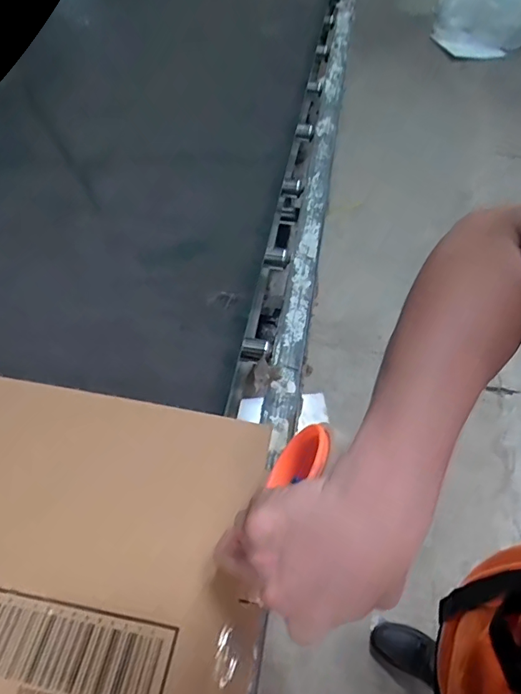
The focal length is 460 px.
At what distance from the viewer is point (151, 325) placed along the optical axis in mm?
704

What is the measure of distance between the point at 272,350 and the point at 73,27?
6.151ft

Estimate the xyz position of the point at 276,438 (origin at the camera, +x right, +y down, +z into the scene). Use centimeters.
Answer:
(2.1, 12.1, 62.0)

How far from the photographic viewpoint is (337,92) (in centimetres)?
111.9

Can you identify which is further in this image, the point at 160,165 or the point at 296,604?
the point at 160,165

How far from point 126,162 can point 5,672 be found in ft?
2.540

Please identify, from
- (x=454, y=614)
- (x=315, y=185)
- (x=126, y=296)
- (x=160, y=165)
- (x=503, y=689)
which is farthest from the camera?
(x=315, y=185)

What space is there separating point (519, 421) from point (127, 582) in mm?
1496

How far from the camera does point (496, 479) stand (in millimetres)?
1432

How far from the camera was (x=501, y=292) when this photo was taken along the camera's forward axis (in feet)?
0.974

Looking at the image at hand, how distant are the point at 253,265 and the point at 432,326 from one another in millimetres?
516

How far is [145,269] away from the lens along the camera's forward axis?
76.9cm

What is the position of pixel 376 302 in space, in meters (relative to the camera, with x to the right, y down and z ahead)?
(0.453, -0.177, 1.788)

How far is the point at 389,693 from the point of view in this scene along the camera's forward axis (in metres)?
1.091

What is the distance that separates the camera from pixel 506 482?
4.709 feet

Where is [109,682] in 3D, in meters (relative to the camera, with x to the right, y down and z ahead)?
(-0.107, 0.237, 0.340)

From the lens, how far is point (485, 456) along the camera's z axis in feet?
4.719

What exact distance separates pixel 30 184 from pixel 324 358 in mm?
1075

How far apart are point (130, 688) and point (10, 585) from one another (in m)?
0.123

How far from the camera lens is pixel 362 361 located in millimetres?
1655

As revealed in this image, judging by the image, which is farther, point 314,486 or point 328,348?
point 328,348

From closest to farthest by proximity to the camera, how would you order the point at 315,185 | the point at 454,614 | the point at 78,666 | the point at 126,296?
the point at 78,666 → the point at 454,614 → the point at 126,296 → the point at 315,185
